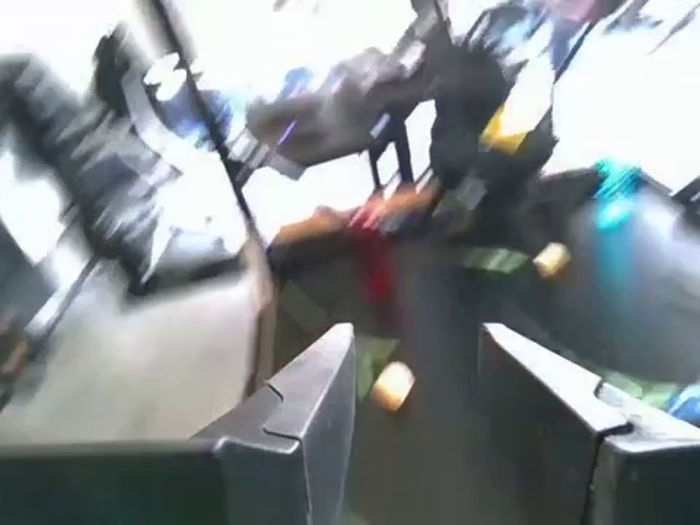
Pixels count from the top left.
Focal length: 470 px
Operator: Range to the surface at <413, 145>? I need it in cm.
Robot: 118.3
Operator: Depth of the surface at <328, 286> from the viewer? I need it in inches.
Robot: 32.1
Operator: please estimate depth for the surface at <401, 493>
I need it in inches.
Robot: 19.2
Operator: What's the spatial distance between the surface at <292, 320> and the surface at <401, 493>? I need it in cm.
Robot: 34.9
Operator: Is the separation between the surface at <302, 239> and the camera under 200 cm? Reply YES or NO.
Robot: YES
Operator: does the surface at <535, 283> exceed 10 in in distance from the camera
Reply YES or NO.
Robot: YES
